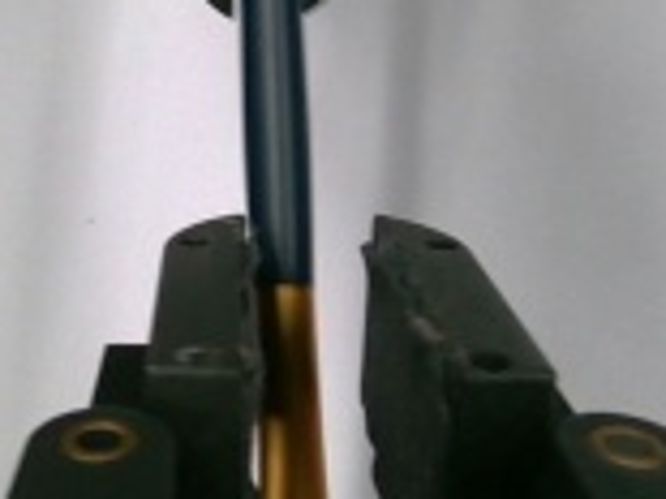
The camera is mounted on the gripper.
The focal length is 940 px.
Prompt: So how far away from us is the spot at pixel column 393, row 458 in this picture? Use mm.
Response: 88 mm

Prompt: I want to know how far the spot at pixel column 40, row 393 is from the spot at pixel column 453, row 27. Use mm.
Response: 126 mm

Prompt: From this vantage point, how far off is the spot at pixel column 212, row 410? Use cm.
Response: 7.4 cm

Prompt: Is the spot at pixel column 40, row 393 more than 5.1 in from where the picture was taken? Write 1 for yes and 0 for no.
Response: 1

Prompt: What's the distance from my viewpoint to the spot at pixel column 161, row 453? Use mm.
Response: 68 mm

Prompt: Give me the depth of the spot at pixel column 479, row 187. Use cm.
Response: 21.9 cm

